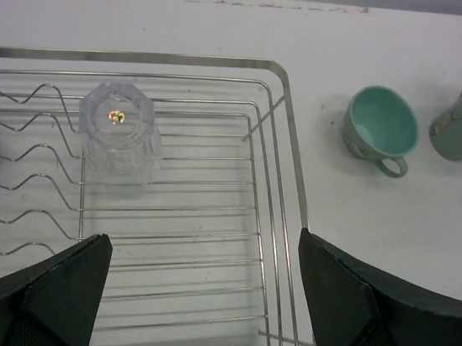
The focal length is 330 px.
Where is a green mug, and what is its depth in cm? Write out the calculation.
Location: (380, 132)
Endpoints: (345, 117), (416, 142)
Apparent size = √((416 - 345)² + (142 - 117)²) = 75 px
Actual size ≈ 9.3 cm
Depth = focal length · actual size / apparent size = 330 · 9.3 / 75 = 40.9 cm
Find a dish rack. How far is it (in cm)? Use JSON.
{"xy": [203, 319], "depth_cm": 35.9}
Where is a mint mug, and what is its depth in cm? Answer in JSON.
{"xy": [455, 132], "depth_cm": 42.5}
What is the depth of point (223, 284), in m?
0.372
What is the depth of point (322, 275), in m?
0.117
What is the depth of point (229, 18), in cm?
47.0
